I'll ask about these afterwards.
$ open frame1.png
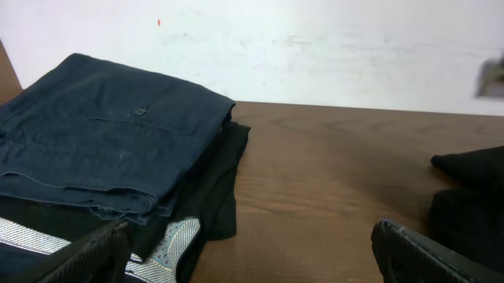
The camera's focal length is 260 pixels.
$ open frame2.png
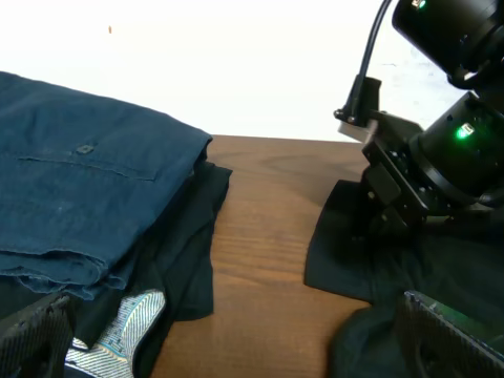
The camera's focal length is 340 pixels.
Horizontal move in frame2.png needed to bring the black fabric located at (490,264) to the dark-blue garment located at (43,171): left.
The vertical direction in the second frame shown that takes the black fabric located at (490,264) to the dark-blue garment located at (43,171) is up.
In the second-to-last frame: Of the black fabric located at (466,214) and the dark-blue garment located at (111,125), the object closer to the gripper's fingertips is the dark-blue garment.
